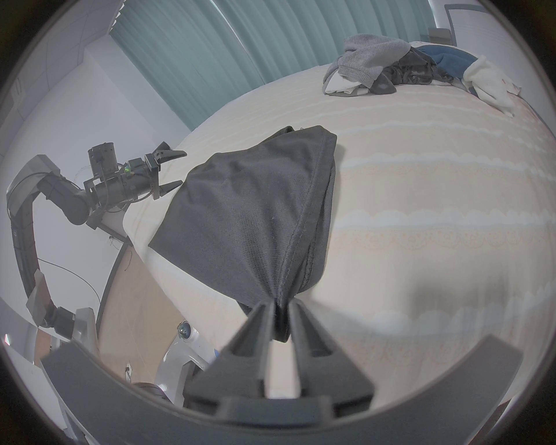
What's the depth to point (299, 222) (cm)? Digits only.
Answer: 11.1
How far off is point (162, 276) from whoever took this picture (cm)? Digits only.
Answer: 19.9
How far does the camera sit from point (346, 109) (cm)? Digits only.
Answer: 21.8
Find out if point (296, 183) is farther than 5 cm from the camera
Answer: yes
How much depth separates point (393, 308) from point (357, 120) (cm)? Digits only.
Answer: 11.4
In the actual world, point (296, 183) is how far from point (162, 276) (cm)? Digits only.
Answer: 24.7
Point (378, 158) — depth (cm)? Digits only.
Answer: 13.7
Please determine how far apart point (378, 158) and point (346, 109) are. In cm, please. Digits only.
Answer: 15.9
